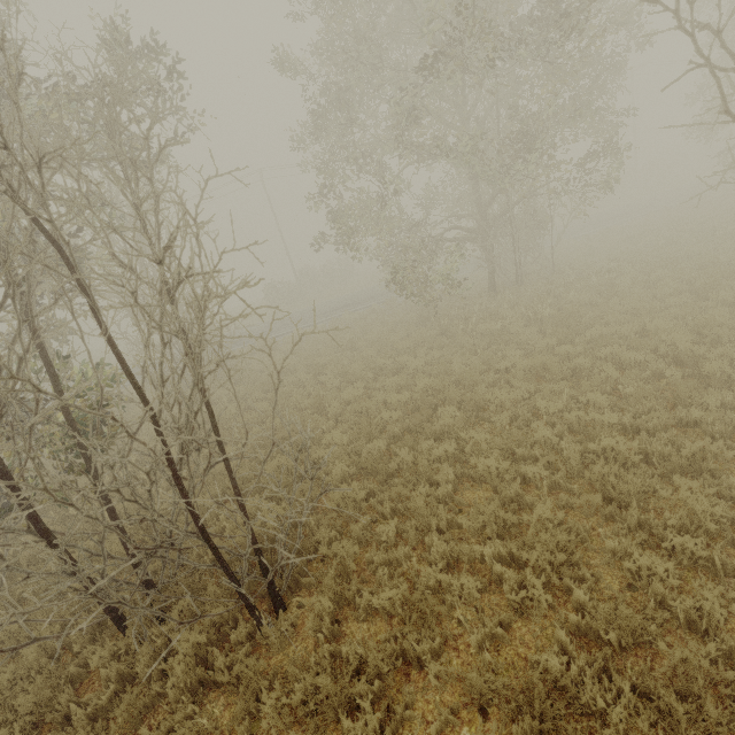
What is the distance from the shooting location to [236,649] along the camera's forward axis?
4789mm

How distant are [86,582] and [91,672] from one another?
11.1 ft

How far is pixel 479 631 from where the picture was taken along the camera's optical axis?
417 centimetres

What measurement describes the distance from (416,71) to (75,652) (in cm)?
1366

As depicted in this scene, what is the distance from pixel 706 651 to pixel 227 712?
16.9 ft

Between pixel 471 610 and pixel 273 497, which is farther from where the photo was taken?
pixel 273 497

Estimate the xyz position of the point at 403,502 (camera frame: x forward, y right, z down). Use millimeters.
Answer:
(6484, 638, 2381)

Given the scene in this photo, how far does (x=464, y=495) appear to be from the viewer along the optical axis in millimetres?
6512

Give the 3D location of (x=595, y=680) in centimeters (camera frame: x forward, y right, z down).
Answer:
(348, 216, 296)

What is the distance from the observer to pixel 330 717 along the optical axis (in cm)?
404

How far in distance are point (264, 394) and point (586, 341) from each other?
34.1 ft

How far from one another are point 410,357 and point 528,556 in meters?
7.87

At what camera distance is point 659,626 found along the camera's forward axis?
3707 mm

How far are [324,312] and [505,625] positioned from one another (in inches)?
866

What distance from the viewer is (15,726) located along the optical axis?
453cm

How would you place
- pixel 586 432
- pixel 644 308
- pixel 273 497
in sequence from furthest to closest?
1. pixel 644 308
2. pixel 273 497
3. pixel 586 432

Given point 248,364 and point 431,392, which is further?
point 248,364

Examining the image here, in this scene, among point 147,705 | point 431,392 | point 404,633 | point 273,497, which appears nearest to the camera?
point 404,633

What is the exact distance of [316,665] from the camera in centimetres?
446

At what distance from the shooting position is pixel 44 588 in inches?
270

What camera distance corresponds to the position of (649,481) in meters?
5.38

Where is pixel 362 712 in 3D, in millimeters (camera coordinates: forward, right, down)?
(3773, -53, 3543)

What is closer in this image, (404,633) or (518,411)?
(404,633)
